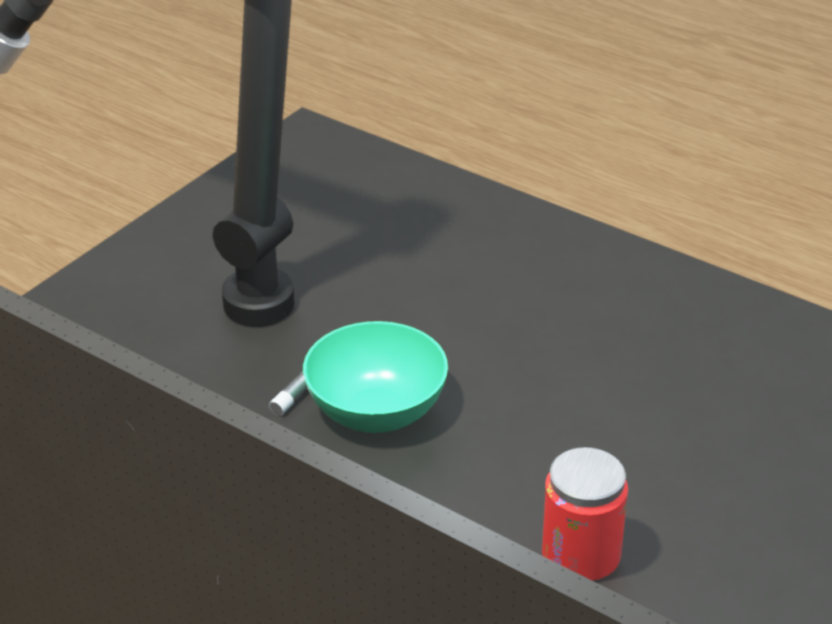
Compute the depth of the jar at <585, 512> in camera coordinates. Approx. 1.75 meters
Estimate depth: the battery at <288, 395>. Approx. 2.03 meters
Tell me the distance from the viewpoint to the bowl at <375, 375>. Approx. 2.08 meters
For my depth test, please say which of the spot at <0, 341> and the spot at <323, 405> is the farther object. The spot at <323, 405>
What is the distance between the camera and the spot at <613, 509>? Approx. 1.76 meters
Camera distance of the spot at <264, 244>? Approx. 2.10 meters
